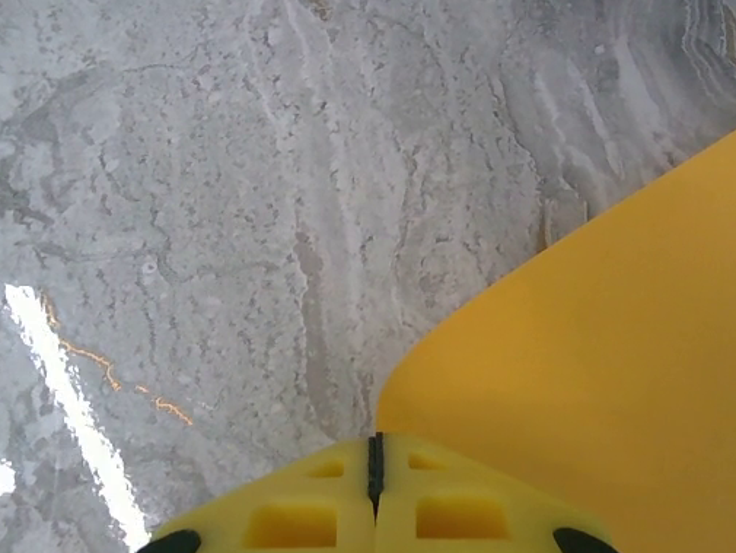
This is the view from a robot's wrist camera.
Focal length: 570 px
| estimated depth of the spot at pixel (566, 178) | 6 in |
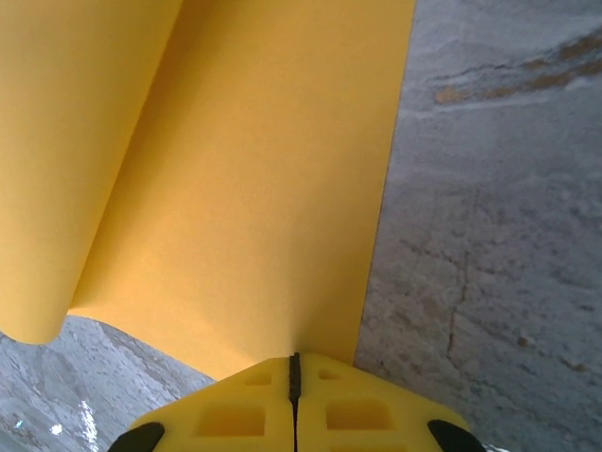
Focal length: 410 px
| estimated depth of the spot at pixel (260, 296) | 4 in |
